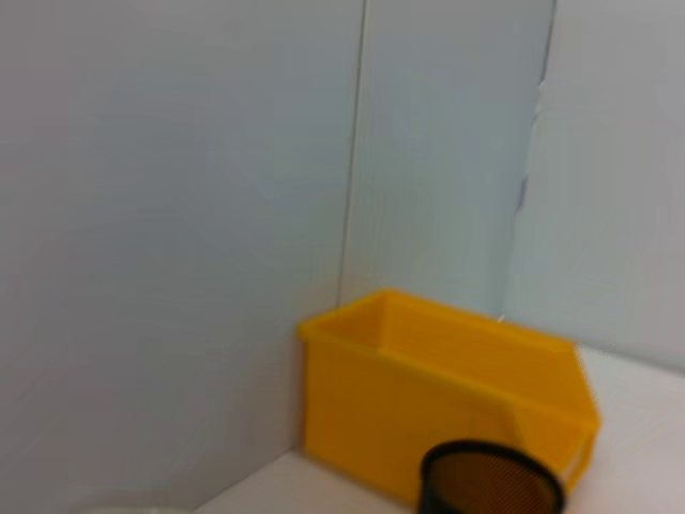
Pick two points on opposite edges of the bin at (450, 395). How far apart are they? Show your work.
Actual span ≈ 24.2 cm
Opposite edges: (303, 370), (592, 452)
Span in the image = √((592 − 303)² + (452 − 370)²) = 300 px
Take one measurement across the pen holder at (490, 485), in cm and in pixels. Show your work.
Actual span ≈ 8.2 cm
Opposite edges: (421, 477), (554, 477)
Span in the image = 554 − 421 = 133 px
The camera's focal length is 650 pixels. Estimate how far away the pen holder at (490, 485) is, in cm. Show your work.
Depth = focal length × actual span / span in the image = 650 × 8.2 / 133 = 40.1 cm
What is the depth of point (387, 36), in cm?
54.6
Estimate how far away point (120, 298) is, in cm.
38.8
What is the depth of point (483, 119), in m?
0.73
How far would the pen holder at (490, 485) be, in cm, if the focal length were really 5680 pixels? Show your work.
Depth = focal length × actual span / span in the image = 5680 × 8.2 / 133 = 350.2 cm
